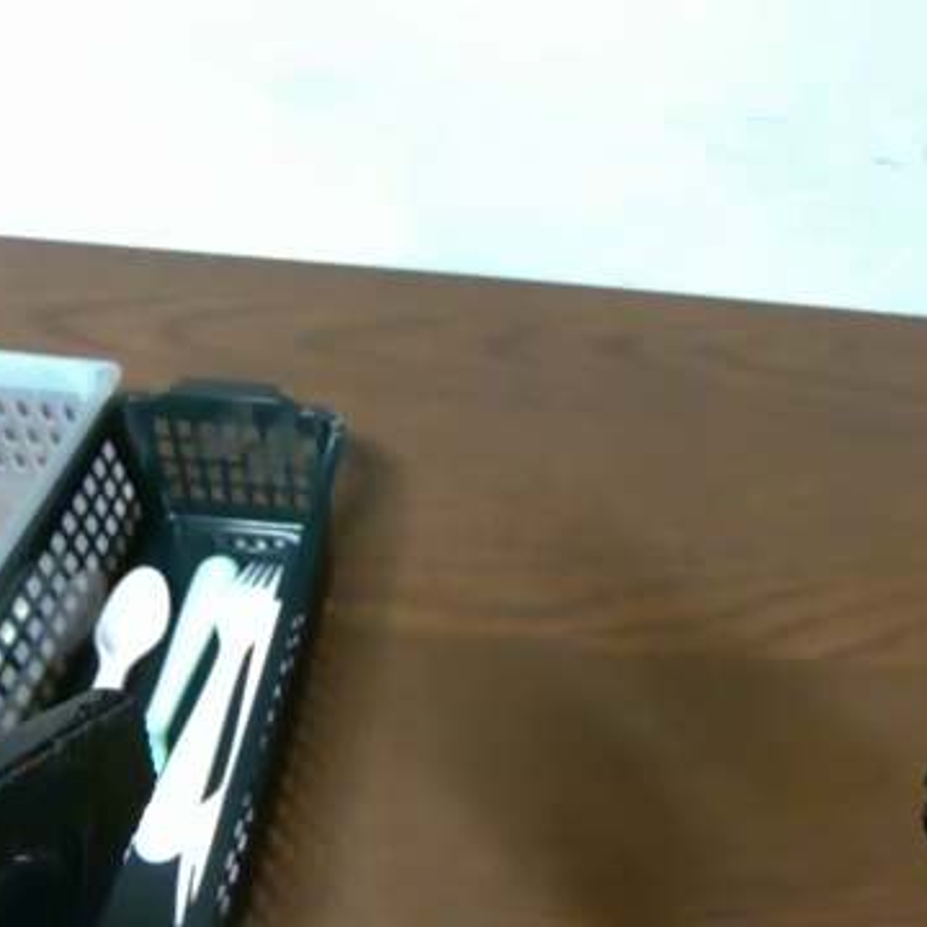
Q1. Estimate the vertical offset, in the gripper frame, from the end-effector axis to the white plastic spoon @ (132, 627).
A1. down: 180 millimeters

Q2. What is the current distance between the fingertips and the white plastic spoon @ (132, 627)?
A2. 386 millimeters

